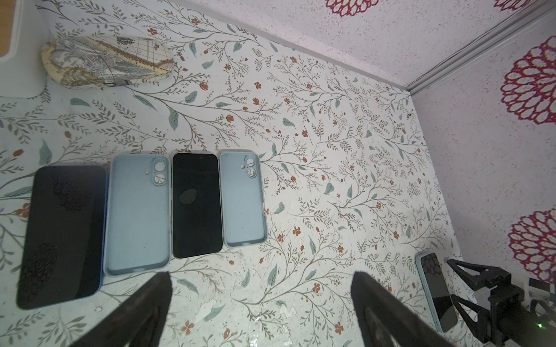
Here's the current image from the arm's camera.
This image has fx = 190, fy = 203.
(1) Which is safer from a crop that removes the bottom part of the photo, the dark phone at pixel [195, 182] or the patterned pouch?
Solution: The patterned pouch.
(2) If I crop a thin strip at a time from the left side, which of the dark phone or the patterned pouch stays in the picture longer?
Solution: The dark phone.
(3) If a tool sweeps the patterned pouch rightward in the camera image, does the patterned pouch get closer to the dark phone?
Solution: Yes.
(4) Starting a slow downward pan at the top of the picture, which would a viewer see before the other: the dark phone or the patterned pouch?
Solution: The patterned pouch.
